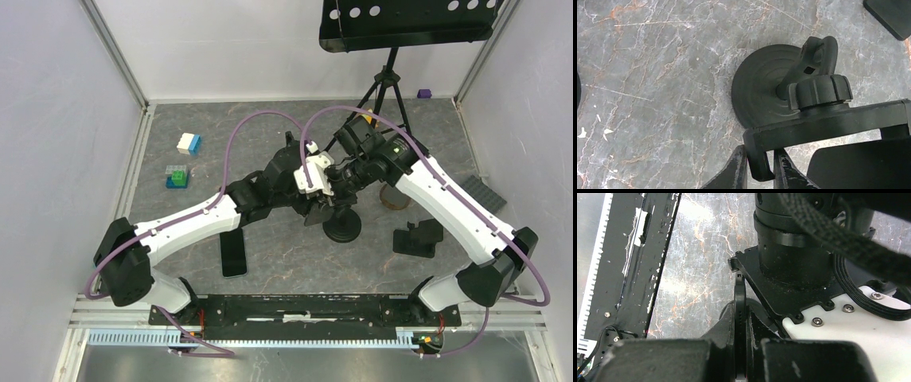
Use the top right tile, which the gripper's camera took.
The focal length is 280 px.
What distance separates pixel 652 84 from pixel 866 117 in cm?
25.4

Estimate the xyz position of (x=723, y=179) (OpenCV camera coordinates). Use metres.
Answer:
(-0.007, 0.029, 0.097)

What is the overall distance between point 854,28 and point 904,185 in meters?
0.281

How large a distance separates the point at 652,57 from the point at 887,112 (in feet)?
0.879

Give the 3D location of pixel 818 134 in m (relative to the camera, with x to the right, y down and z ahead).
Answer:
(0.031, 0.017, 0.116)

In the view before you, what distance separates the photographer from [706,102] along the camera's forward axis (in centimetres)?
31.8

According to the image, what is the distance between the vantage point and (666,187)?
0.986ft

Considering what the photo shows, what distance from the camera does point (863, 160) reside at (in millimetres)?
123

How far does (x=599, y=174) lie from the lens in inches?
11.88

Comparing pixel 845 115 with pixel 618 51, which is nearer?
pixel 845 115

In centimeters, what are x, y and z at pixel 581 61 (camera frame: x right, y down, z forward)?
(-17.3, -3.5, 32.3)

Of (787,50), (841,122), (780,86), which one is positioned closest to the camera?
(841,122)

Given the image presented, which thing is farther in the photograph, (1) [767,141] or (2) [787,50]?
(2) [787,50]

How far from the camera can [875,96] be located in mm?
324

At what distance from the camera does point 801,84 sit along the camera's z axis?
0.124 m

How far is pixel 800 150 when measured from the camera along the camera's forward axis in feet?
1.020

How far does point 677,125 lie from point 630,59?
0.090m

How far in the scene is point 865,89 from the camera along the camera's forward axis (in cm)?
32.5

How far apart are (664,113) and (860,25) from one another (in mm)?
250

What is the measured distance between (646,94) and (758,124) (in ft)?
0.411

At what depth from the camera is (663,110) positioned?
316 millimetres

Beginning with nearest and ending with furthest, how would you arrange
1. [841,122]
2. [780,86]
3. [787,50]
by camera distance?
1. [841,122]
2. [780,86]
3. [787,50]

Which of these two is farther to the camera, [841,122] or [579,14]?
[579,14]
